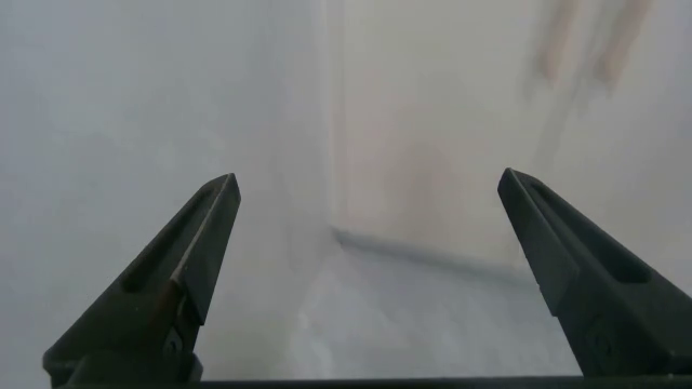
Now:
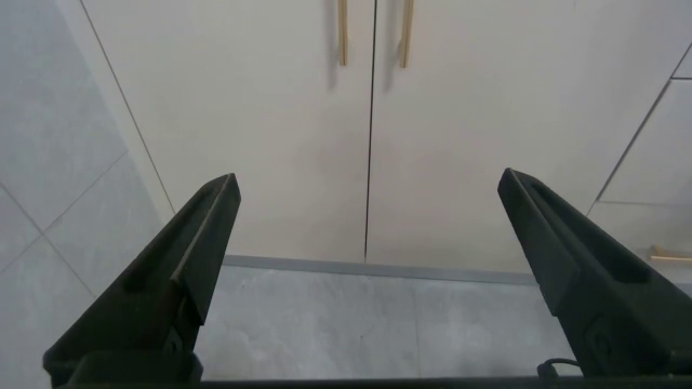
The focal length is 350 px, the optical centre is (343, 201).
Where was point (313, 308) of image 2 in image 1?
[442, 304]
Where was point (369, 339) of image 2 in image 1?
[496, 342]
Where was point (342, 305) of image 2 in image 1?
[469, 307]
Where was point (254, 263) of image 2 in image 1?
[389, 256]
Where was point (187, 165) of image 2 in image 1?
[369, 158]
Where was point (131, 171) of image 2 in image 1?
[323, 157]
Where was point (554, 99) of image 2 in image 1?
out of view
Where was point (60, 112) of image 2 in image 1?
[302, 103]
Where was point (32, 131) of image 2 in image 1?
[288, 114]
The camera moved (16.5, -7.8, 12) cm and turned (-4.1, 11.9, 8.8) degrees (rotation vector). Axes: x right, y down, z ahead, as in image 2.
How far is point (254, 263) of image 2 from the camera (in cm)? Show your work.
Match in image 1: (389, 256)
Lens distortion: small
With the camera's turn undone = (389, 256) rotated by (4.1, -11.9, -8.8) degrees = (322, 228)
Shift in x = 322 - 254 = 68 px
Pixels from centre = 322 - 343 = -21 px
Depth = (focal length * move right - pixels from centre * move ahead) / shift = (350 * 16.5 - (-21) * 12) / 68 = (5775 - (-252)) / 68 = 6027 / 68 = 88.6 cm
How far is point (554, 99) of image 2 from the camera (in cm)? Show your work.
Match in image 1: out of view, so can't triangulate
Depth ~ 48.3 cm
